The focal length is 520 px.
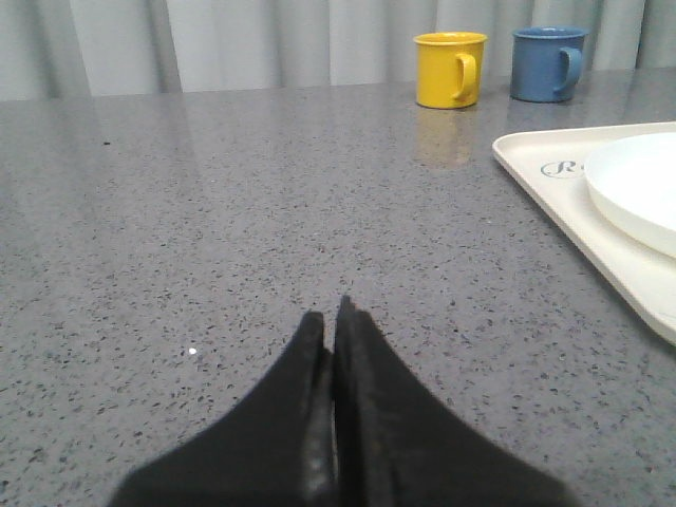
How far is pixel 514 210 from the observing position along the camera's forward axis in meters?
0.330

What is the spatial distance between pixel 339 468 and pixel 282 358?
2.2 centimetres

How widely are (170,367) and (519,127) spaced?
0.392 m

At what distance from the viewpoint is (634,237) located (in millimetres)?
278

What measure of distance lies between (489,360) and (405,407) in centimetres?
14.2

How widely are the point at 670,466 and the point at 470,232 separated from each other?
0.162m

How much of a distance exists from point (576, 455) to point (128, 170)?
38.3 centimetres

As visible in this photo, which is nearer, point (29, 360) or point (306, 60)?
point (29, 360)

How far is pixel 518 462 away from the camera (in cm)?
6.4

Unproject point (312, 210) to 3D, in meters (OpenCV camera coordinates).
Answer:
(-0.018, -0.013, 0.344)

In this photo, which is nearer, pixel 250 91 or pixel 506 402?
pixel 506 402

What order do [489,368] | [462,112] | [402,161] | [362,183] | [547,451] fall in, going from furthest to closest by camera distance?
1. [462,112]
2. [402,161]
3. [362,183]
4. [489,368]
5. [547,451]

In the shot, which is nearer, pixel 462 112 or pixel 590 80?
pixel 462 112

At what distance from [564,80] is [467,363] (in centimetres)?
43.2

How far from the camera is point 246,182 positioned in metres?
0.394

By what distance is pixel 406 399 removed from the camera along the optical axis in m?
0.080

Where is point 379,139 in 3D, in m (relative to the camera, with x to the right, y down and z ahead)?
(0.037, -0.082, 0.473)

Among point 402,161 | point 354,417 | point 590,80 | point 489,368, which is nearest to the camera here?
point 354,417

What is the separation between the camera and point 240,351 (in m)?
0.221

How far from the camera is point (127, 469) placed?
0.171m

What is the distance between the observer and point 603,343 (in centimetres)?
21.3

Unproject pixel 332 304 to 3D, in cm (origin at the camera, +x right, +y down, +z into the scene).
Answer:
(-0.3, 3.6, 24.7)

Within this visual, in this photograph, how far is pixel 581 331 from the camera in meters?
0.221
